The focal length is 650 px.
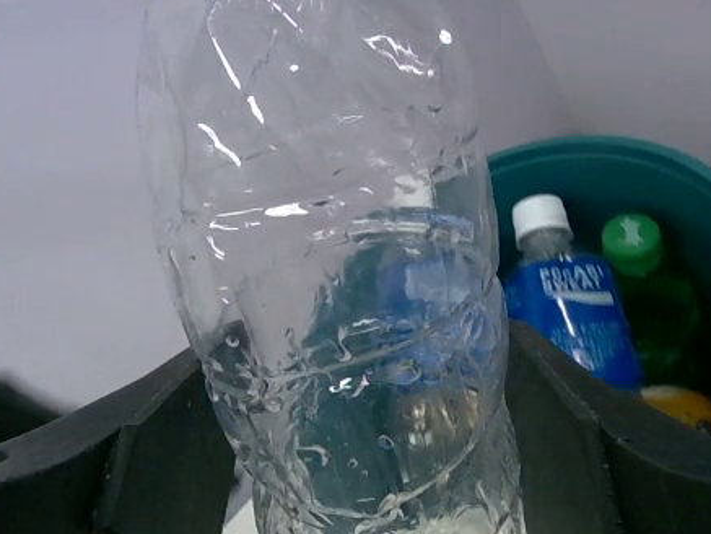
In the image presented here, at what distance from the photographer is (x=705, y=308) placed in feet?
1.076

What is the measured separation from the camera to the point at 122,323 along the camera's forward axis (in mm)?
597

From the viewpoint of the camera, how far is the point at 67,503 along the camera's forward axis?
0.232ft

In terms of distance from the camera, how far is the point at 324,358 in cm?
11.4

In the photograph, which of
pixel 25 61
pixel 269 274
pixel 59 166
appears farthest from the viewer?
pixel 59 166

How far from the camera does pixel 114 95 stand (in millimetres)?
514

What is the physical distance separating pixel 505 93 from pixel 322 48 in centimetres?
60.6

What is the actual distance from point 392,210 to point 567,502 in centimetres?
5.6

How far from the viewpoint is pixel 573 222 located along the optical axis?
36.8 centimetres

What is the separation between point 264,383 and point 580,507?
56 millimetres

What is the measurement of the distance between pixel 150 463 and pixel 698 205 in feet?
0.913

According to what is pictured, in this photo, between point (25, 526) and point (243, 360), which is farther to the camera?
point (243, 360)

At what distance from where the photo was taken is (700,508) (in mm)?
52

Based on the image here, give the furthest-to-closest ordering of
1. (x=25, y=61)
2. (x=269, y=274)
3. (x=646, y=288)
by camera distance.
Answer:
(x=25, y=61)
(x=646, y=288)
(x=269, y=274)

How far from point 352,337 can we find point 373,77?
0.048 metres

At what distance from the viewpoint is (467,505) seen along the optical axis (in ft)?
0.398

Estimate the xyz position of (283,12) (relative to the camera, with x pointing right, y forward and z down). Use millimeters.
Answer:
(-13, 115, -46)

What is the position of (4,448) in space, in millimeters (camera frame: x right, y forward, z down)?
(-43, 83, 22)

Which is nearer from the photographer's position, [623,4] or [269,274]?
[269,274]

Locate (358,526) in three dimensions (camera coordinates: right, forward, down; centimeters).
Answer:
(0.1, 11.8, 4.7)

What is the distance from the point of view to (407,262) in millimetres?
116

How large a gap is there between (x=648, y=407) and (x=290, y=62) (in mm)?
82

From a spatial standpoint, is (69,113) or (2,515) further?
(69,113)
